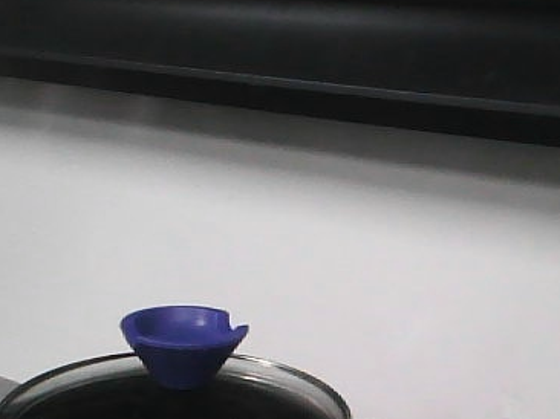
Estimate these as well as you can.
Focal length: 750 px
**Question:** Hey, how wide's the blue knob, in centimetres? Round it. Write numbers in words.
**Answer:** five centimetres

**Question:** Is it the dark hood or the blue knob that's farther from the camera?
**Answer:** the dark hood

